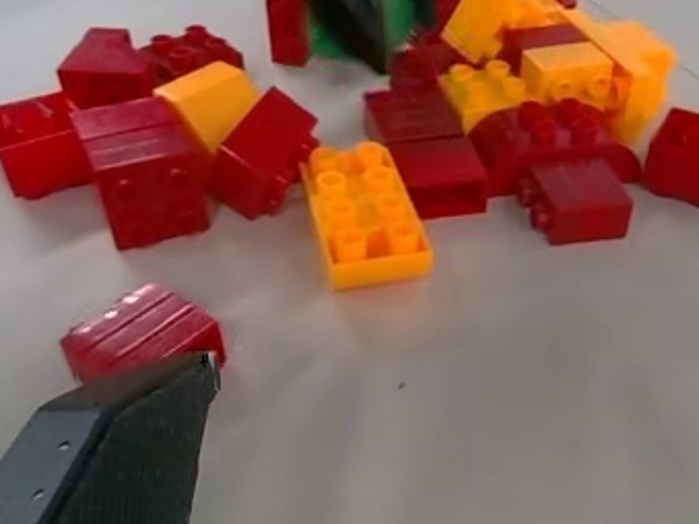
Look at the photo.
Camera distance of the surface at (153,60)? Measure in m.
0.311 meters from the camera.

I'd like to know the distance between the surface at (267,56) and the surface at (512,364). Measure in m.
About 0.207 meters, straight-line.

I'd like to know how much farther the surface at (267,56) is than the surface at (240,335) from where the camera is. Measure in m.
Around 0.134 meters deeper.

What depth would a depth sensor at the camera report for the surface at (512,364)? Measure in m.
The depth is 0.230 meters.

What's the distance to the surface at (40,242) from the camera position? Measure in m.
0.278 meters from the camera.

